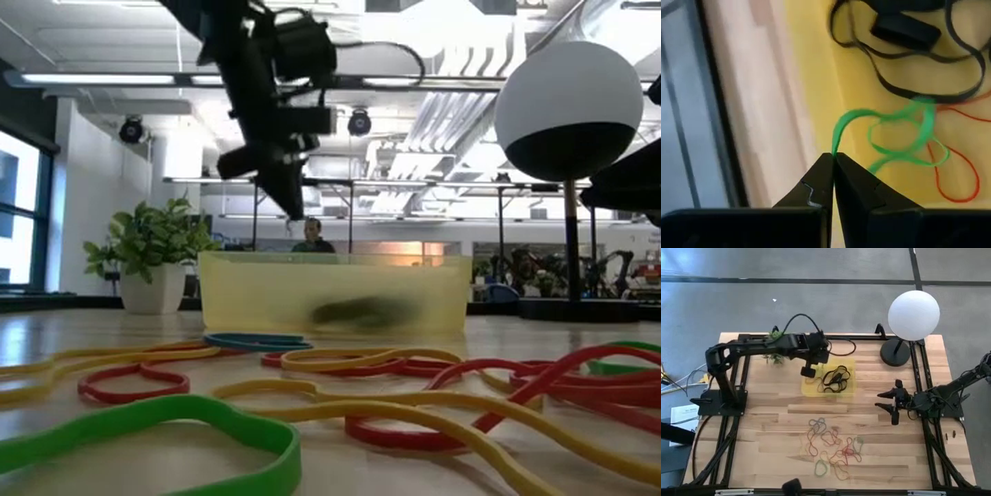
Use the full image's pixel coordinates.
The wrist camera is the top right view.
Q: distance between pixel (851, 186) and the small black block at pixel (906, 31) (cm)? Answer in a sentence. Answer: The vector from pixel (851, 186) to the small black block at pixel (906, 31) has a length of 15.5 centimetres.
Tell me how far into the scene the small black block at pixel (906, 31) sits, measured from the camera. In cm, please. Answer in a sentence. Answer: The estimated depth of the small black block at pixel (906, 31) from the camera is 18.2 centimetres.
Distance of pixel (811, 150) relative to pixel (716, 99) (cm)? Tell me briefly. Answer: The 3D distance between pixel (716, 99) and pixel (811, 150) comes to 14.3 centimetres.
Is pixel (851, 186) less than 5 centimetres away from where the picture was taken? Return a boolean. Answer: false
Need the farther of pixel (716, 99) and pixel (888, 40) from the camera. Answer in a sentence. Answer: Of pixel (716, 99) and pixel (888, 40), the camera is farther from pixel (716, 99).
